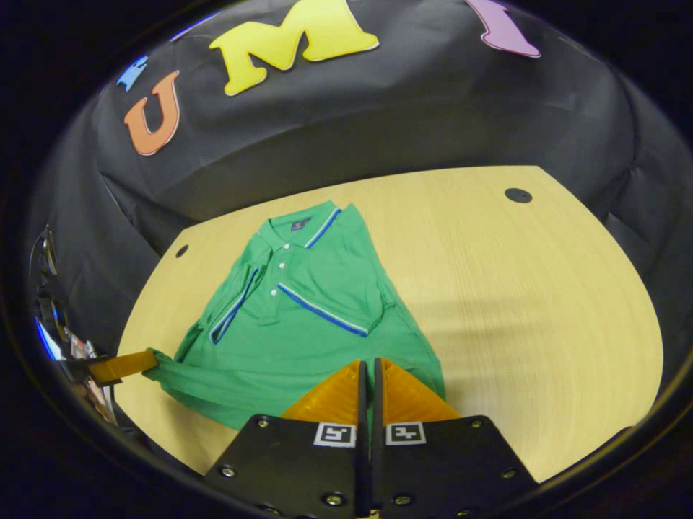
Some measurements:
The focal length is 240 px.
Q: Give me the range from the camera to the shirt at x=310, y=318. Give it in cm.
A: 27.8 centimeters
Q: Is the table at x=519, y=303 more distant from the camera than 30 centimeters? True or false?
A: False
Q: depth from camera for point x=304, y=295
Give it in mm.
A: 299 millimeters
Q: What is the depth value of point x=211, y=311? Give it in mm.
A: 328 millimeters
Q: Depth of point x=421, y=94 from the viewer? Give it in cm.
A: 33.5 centimeters
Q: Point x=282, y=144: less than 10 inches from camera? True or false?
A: False
